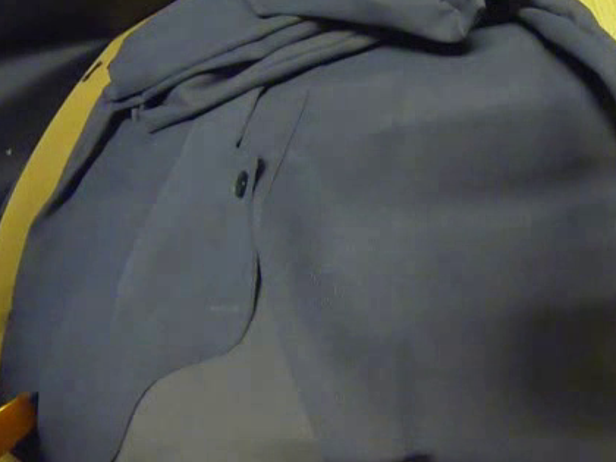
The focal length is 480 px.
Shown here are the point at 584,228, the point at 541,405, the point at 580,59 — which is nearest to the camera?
the point at 541,405

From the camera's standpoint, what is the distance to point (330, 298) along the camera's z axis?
7.63 inches

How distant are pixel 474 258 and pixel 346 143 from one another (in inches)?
4.16

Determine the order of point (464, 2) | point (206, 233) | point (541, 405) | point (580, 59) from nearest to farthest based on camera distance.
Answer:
point (541, 405)
point (580, 59)
point (464, 2)
point (206, 233)

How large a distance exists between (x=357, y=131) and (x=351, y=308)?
10.8 centimetres

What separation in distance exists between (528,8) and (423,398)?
0.757ft

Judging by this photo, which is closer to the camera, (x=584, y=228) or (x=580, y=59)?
(x=584, y=228)

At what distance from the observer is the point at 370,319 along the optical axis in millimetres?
178

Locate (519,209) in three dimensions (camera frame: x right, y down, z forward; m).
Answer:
(0.080, -0.010, 0.166)

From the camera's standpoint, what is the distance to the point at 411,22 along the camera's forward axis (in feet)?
0.77

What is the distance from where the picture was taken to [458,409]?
0.14 metres

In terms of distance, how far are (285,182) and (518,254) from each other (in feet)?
0.43

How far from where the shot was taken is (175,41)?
0.37 meters

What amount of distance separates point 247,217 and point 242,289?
0.04 m

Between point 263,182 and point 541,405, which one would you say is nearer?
point 541,405

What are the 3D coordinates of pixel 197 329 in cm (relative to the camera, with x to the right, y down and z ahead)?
(-5.9, 5.2, 23.2)

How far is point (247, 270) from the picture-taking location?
0.752 feet

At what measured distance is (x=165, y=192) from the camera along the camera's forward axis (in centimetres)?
31.1

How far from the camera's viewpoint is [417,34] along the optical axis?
0.773ft

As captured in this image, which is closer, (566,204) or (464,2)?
(566,204)

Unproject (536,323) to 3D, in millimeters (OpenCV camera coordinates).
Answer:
(75, 35, 140)

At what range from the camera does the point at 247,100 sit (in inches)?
12.24

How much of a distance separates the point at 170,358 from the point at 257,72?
8.13 inches
